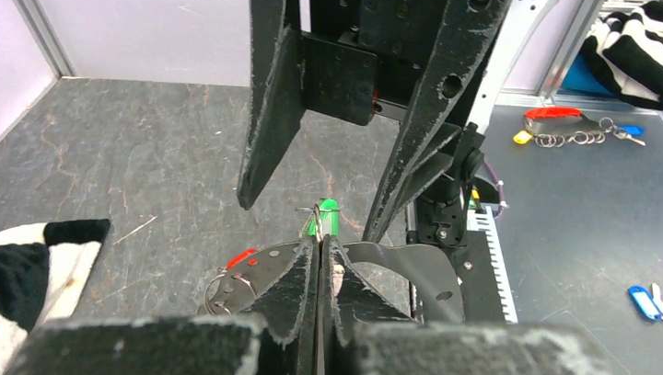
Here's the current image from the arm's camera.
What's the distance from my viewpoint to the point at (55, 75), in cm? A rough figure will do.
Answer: That's 83 cm.
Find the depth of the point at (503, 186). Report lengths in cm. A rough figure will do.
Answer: 64 cm.
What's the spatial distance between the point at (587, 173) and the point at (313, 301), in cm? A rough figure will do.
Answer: About 72 cm.
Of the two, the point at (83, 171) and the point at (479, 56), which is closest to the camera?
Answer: The point at (479, 56) is closer.
